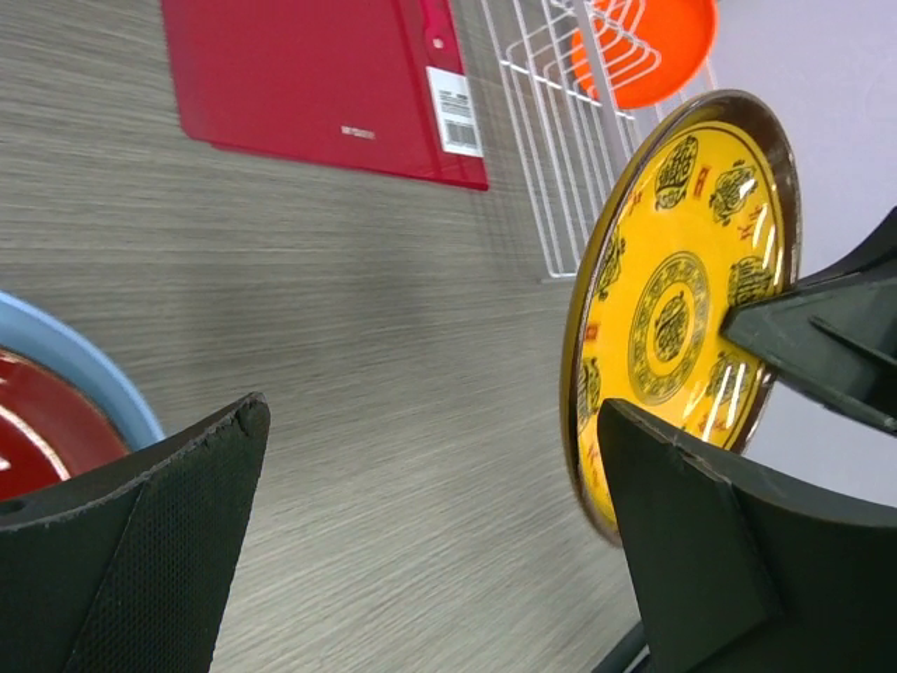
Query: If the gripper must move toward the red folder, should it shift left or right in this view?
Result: Left
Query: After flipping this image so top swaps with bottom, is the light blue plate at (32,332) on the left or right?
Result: Left
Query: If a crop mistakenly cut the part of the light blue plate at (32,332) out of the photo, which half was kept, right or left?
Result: Right
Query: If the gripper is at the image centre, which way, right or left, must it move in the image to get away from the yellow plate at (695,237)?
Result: Left
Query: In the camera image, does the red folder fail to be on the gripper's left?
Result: No
